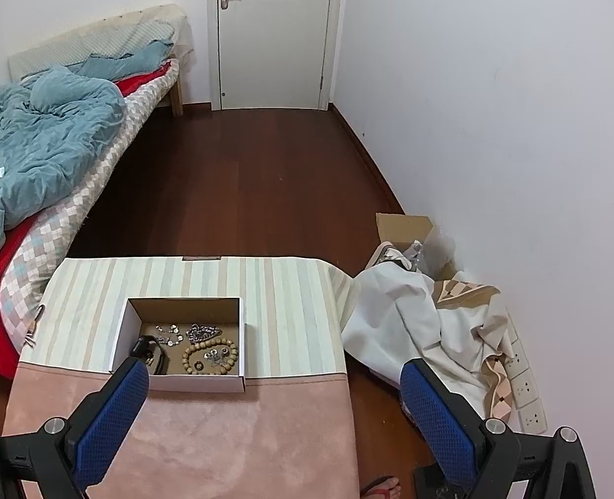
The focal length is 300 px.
Q1. Could you check which is nearer to the camera, point (x=372, y=343) or point (x=341, y=400)?
(A) point (x=341, y=400)
(B) point (x=372, y=343)
A1. A

Q2. Give me the depth of point (x=491, y=324).
(A) 163.7 cm
(B) 103.9 cm
(C) 65.9 cm
A2. C

Q3. Checking: how far is point (x=447, y=445) from my camera right now?
(A) 11.3 cm
(B) 7.1 cm
(C) 28.7 cm
(D) 18.0 cm
A3. B

Q4. Measure point (x=372, y=343) to point (x=447, y=445), straight line.
(A) 37.1 cm
(B) 24.9 cm
(C) 82.6 cm
(D) 55.4 cm
A4. C

Q5. distance from camera to point (x=289, y=302)?
(A) 50.9 cm
(B) 78.5 cm
A5. A

